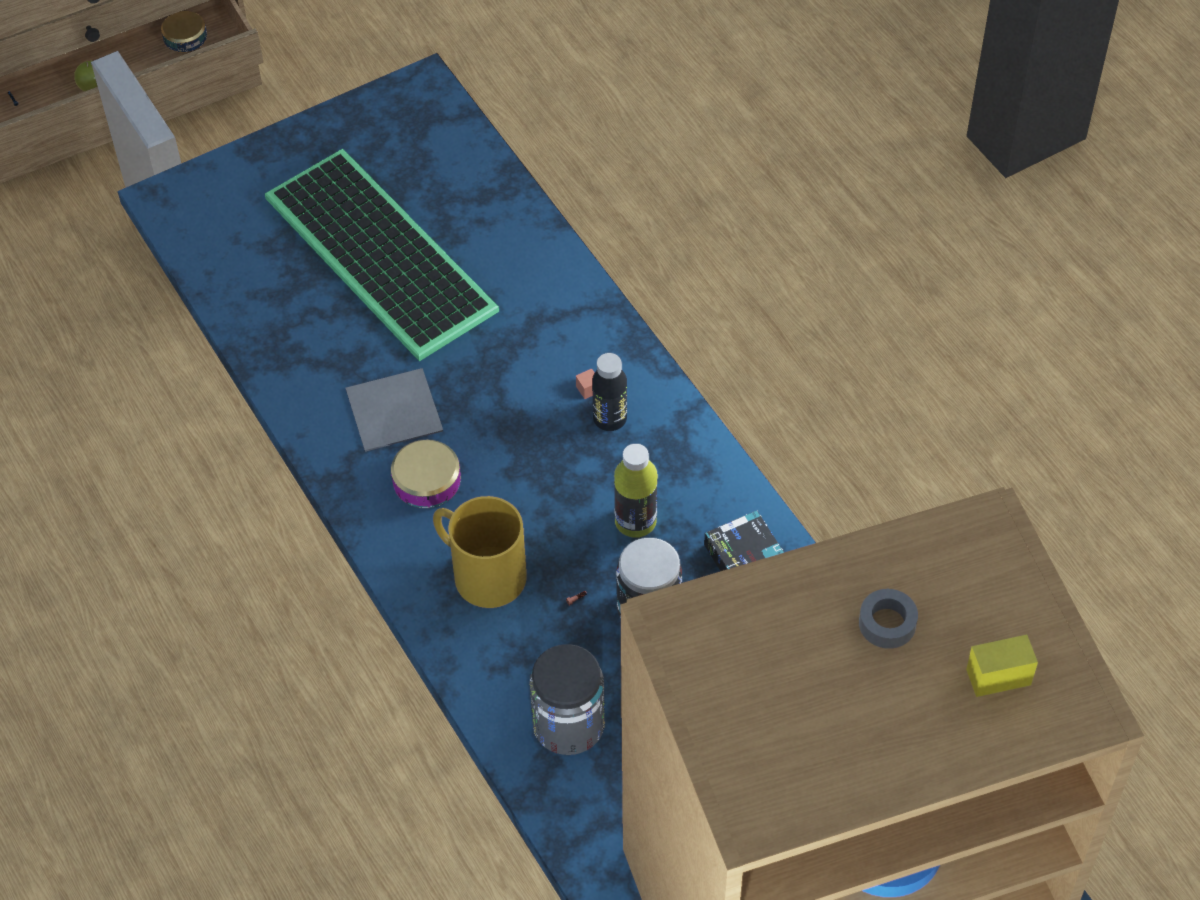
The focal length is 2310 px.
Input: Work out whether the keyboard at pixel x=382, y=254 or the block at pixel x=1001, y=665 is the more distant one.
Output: The keyboard is further away.
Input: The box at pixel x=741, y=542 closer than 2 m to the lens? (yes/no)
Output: No
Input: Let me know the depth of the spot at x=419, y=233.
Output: Roughly 3.11 m from the viewpoint.
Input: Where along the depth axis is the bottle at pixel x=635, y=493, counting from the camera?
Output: That's 2.77 m.
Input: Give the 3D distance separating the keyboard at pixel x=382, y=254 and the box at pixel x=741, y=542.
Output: I get 0.66 m.
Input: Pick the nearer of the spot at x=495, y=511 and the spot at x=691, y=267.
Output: I'd say the spot at x=495, y=511.
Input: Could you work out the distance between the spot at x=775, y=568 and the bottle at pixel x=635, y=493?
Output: Best guess: 0.60 m.
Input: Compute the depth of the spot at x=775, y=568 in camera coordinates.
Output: Depth: 2.19 m.
